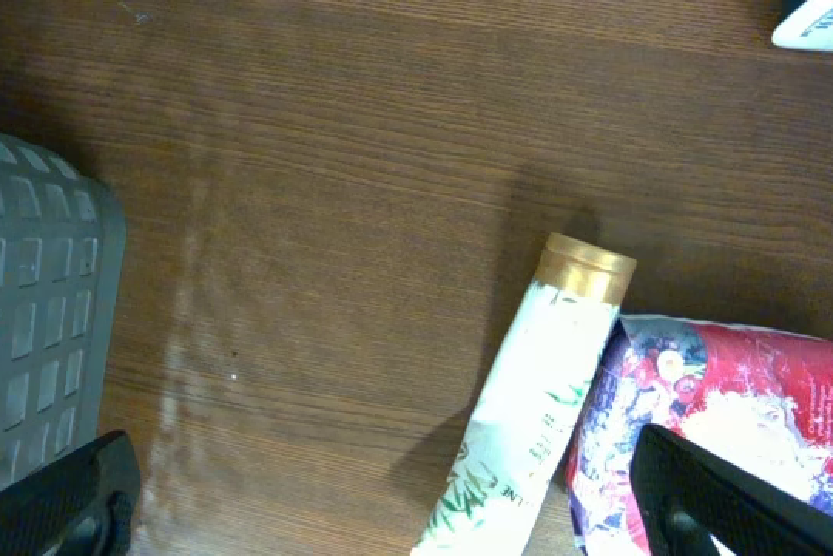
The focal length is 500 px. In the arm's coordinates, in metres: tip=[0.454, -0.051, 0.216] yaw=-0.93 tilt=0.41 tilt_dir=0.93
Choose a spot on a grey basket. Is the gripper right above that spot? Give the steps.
Grey basket: at (8, 224)
Going straight down, the gripper lands at: (430, 312)
Gap right in the picture ≈ -0.184 m
Gap up in the picture ≈ 0.048 m
Picture right, in the arm's axes = (cos(yaw), sin(yaw)) = (cos(-0.93), sin(-0.93)) = (0.598, -0.802)
Picture up, in the arm's axes = (-sin(yaw), cos(yaw)) = (0.802, 0.598)
Move = gap right × picture right + gap up × picture up = -0.184 × (0.598, -0.802) + 0.048 × (0.802, 0.598) = (-0.072, 0.176) m
Goal = tip + move = (0.454, -0.051) + (-0.072, 0.176) = (0.382, 0.125) m
Distance to move = √((-0.072)² + 0.176²) = 0.190 m
Lined up (within 0.02 m)? 0.190 ≥ 0.02, so no
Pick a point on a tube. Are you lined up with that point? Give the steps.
Tube: at (529, 403)
Going straight down, the gripper lands at: (430, 312)
Gap right in the picture ≈ 0.057 m
Gap up in the picture ≈ -0.045 m
Picture right, in the arm's axes = (cos(yaw), sin(yaw)) = (cos(-0.93), sin(-0.93)) = (0.598, -0.802)
Picture up, in the arm's axes = (-sin(yaw), cos(yaw)) = (0.802, 0.598)
Move = gap right × picture right + gap up × picture up = 0.057 × (0.598, -0.802) + (-0.045) × (0.802, 0.598) = (-0.002, -0.073) m
Goal = tip + move = (0.454, -0.051) + (-0.002, -0.073) = (0.452, -0.124) m
Distance to move = √((-0.002)² + (-0.073)²) = 0.073 m
Lined up (within 0.02 m)? 0.073 ≥ 0.02, so no
